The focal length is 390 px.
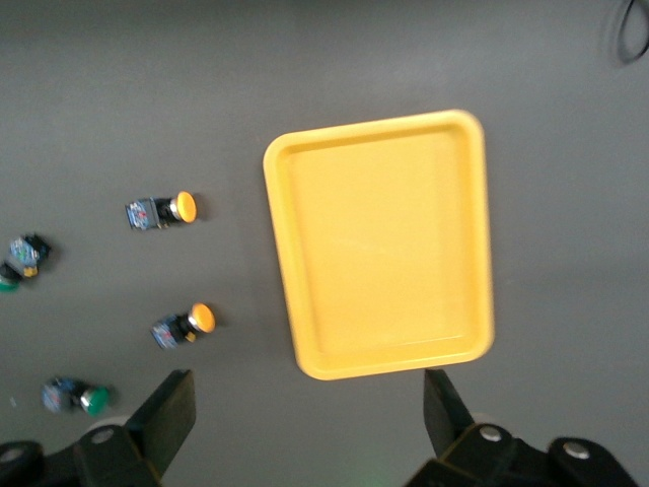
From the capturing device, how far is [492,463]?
0.308ft

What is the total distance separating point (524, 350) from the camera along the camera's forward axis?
562 mm

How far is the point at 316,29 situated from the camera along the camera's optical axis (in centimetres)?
46.6

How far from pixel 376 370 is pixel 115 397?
388 mm

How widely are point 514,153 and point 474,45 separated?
142mm

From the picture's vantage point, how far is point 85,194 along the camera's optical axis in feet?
1.674

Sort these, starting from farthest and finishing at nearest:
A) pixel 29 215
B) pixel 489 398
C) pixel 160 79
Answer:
pixel 489 398 → pixel 29 215 → pixel 160 79

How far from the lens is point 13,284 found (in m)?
0.526

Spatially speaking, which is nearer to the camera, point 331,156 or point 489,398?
point 331,156

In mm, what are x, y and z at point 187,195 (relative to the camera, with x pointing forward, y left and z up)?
(491, 175, 62)

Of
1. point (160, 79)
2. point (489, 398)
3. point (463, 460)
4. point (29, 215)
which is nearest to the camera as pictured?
point (463, 460)

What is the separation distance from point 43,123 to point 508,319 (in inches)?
26.33

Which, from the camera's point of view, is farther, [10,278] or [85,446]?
[10,278]

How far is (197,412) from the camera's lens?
0.584 metres

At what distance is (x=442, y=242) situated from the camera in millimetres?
527

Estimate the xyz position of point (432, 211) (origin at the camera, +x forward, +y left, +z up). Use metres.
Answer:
(0.518, -0.139, 0.044)

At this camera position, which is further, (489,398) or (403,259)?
(489,398)

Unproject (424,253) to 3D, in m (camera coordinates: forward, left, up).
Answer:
(0.530, -0.131, -0.011)

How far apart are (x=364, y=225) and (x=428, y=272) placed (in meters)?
0.110

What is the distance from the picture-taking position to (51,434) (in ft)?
1.928

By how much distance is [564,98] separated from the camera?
48.4 centimetres

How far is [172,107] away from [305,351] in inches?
14.12

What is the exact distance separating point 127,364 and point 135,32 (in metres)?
0.444
